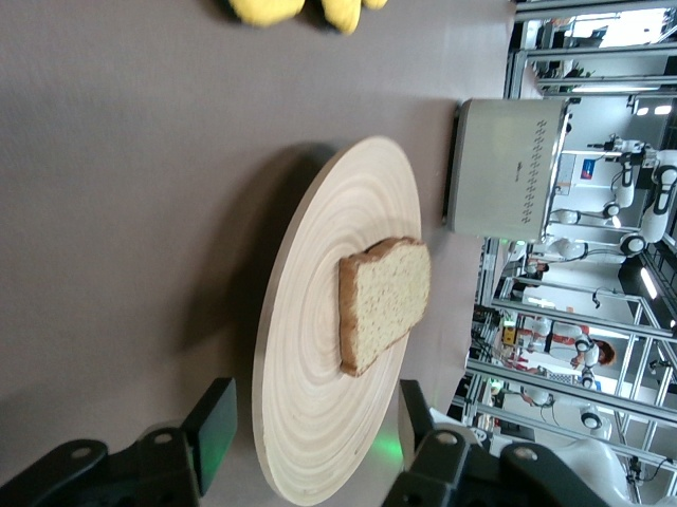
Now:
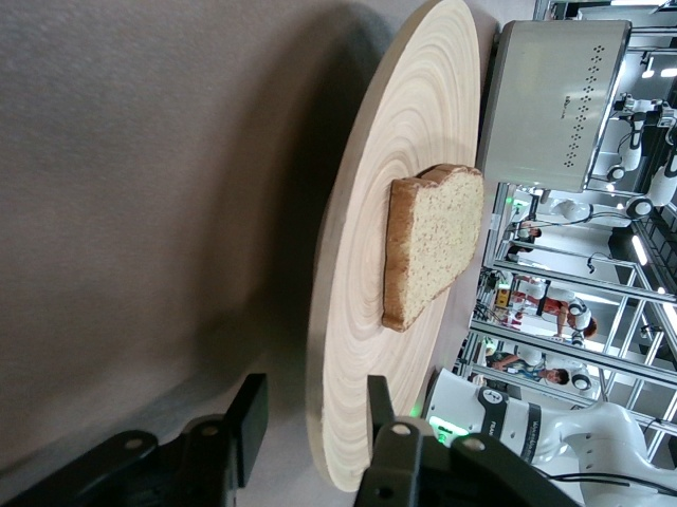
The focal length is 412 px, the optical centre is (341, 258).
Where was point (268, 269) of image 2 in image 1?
[233, 337]
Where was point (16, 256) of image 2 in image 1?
[73, 348]
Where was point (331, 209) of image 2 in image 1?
[264, 303]
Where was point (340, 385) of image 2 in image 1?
[294, 422]
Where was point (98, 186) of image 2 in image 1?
[118, 303]
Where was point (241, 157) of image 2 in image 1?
[209, 267]
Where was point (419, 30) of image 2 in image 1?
[333, 171]
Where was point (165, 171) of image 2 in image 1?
[157, 287]
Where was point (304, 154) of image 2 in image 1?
[259, 254]
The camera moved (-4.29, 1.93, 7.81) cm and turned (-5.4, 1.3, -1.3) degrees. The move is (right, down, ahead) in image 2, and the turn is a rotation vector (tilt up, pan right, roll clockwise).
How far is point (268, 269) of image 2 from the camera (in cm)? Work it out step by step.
Match in image 1: (233, 337)
Lens distortion: small
With the camera's turn undone = (233, 337) rotated by (5.4, -1.3, 1.3) degrees = (223, 295)
Shift in x = 223 - 268 = -45 px
Pixels from centre = 223 - 341 = -118 px
Depth = (focal length × move right - pixels from centre × move ahead) / shift = (412 × (-4.29) - (-118) × 7.81) / (-45) = (-1767.48 - (-921.58)) / (-45) = -845.9 / (-45) = 18.8 cm
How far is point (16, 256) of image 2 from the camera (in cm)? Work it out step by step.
Match in image 1: (73, 348)
Lens distortion: small
With the camera's turn undone = (73, 348) rotated by (5.4, -1.3, 1.3) degrees = (62, 303)
Shift in y = 303 - 256 = 47 px
Pixels from centre = 303 - 258 = 45 px
Depth = (focal length × move down - pixels from centre × move ahead) / shift = (412 × 1.93 - 45 × 7.81) / 47 = (795.16 - 351.45) / 47 = 443.71 / 47 = 9.4 cm
